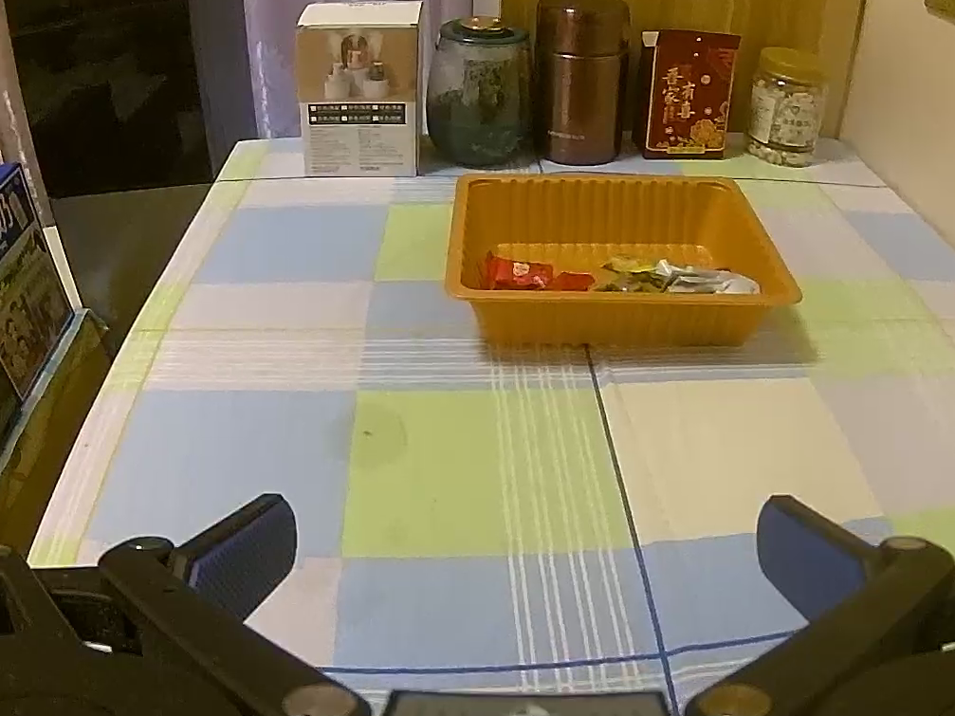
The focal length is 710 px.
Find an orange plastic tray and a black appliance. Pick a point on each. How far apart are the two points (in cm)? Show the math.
Orange plastic tray: at (570, 223), depth: about 68.1 cm
Black appliance: at (127, 34), depth: about 81.2 cm
Gap in the image plane: about 67.3 cm
Depth gap = 81.2 - 68.1 = 13.1 cm
Distance = sqrt(gap in the image plane^2 + depth gap^2) = sqrt(67.3^2 + 13.1^2) = 68.6 cm
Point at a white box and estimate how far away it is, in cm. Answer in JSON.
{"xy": [354, 51], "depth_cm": 70.0}
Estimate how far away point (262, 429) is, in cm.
46.9
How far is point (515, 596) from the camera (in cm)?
37.8
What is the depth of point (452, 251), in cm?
55.3
